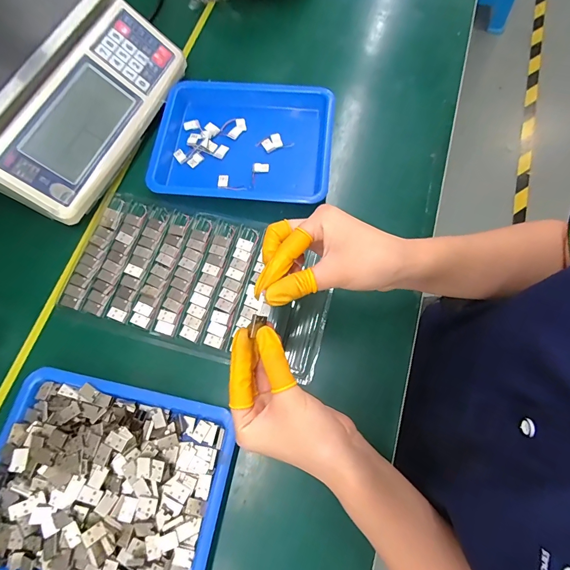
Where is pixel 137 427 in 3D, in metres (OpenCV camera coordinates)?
(-0.139, 0.134, 0.333)

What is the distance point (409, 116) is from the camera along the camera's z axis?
48.0 centimetres

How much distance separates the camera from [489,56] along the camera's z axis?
151.6 cm

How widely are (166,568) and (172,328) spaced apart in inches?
8.29

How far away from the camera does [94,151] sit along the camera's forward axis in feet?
1.406

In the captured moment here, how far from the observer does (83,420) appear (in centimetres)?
32.8

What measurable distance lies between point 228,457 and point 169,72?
1.543 feet

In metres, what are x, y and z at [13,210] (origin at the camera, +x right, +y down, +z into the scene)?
(-0.332, -0.091, 0.433)

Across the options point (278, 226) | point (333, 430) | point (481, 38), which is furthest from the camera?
point (481, 38)

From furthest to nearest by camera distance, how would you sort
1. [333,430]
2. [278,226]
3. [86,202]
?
1. [86,202]
2. [278,226]
3. [333,430]

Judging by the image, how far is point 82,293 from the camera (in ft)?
1.294

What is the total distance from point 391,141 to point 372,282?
28.4 cm

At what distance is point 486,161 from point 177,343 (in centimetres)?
160.4

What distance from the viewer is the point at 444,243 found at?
11.31 inches

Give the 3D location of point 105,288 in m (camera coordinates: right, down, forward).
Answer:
(-0.201, 0.004, 0.395)

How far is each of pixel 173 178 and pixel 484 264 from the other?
0.359 metres

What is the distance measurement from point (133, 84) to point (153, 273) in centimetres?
24.4

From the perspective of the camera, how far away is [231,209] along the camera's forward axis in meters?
0.432

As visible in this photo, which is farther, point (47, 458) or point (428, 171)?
point (428, 171)

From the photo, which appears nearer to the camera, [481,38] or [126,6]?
[126,6]

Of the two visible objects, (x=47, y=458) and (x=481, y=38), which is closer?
(x=47, y=458)

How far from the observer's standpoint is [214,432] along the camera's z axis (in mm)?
340

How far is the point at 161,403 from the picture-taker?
1.109 ft
